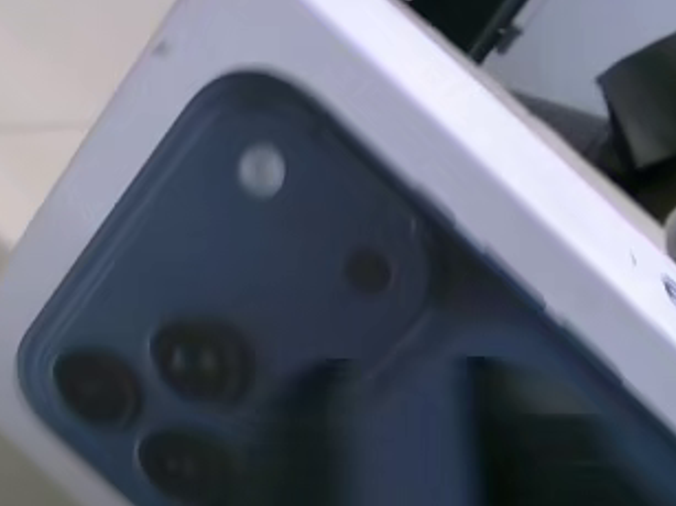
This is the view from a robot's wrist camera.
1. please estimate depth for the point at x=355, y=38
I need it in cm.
The z-distance from the camera to the point at x=355, y=38 is 11.1 cm.
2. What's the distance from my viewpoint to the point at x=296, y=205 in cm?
The distance between the lens and the point at x=296, y=205 is 11.8 cm.
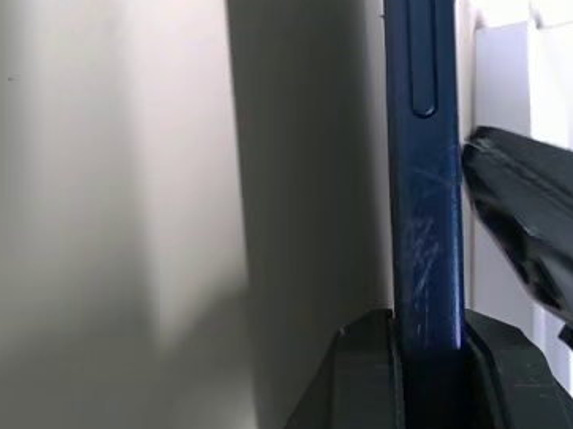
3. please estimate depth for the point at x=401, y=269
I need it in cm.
The z-distance from the camera to the point at x=401, y=269 is 8.1 cm.
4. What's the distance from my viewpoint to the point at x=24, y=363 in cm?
The distance between the lens and the point at x=24, y=363 is 6.7 cm.
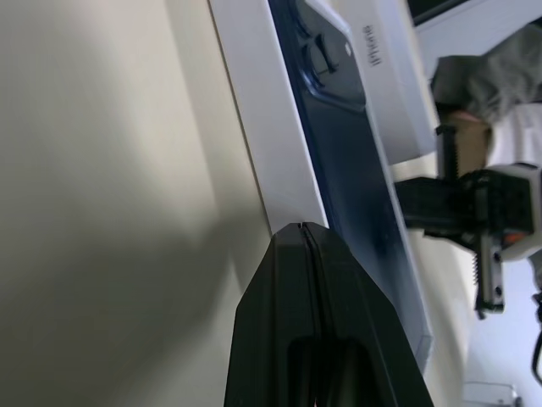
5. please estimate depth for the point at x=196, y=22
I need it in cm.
The z-distance from the camera to the point at x=196, y=22 is 11.0 cm.
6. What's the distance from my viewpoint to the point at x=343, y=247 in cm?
The distance between the lens and the point at x=343, y=247 is 7.7 cm.
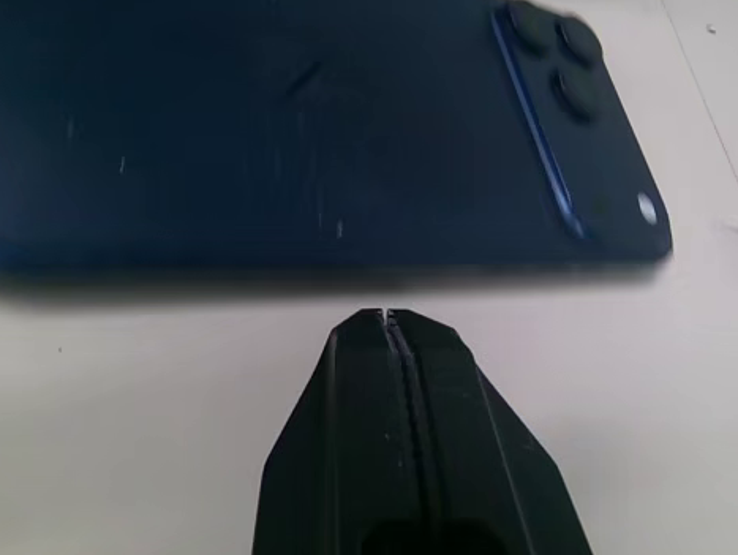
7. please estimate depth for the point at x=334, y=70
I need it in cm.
The z-distance from the camera to the point at x=334, y=70 is 12.8 cm.
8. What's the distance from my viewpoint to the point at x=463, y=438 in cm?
The distance between the lens and the point at x=463, y=438 is 6.5 cm.
